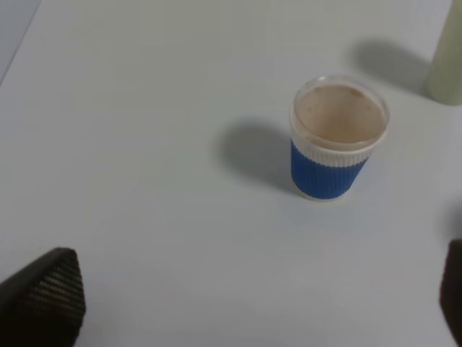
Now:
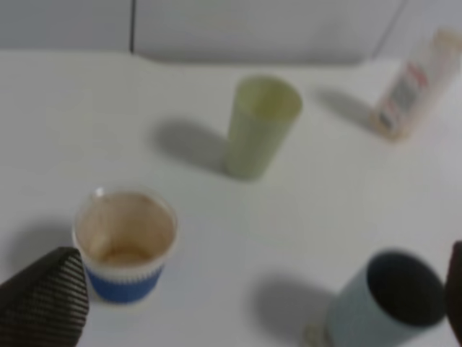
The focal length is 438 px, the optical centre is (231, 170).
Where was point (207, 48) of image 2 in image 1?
out of view
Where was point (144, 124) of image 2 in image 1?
[340, 47]
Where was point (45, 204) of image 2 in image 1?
[251, 110]
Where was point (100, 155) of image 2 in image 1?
[299, 72]
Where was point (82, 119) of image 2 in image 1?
[283, 41]
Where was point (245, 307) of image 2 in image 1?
[444, 221]
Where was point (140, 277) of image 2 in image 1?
[345, 163]
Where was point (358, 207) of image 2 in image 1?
out of view
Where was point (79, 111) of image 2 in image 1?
[280, 34]
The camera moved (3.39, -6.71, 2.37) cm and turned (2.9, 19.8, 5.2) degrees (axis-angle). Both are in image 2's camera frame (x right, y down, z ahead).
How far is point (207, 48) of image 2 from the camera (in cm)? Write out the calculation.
Match in image 1: out of view, so can't triangulate
Depth ≈ 61.4 cm
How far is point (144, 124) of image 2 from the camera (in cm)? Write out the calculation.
Match in image 1: (340, 47)
Lens distortion: small
With the camera's turn undone = (340, 47) rotated by (-2.9, -19.8, -5.2) degrees = (176, 71)
Parallax in y = 71 - 124 = -53 px
Pixels from centre = 71 - 170 = -99 px
Depth = (focal length · move down - pixels from centre · move ahead) / parallax = (438 · (-6.71) - (-99) · 2.37) / (-53) = (-2938.98 - (-234.63)) / (-53) = -2704.35 / (-53) = 51.0 cm
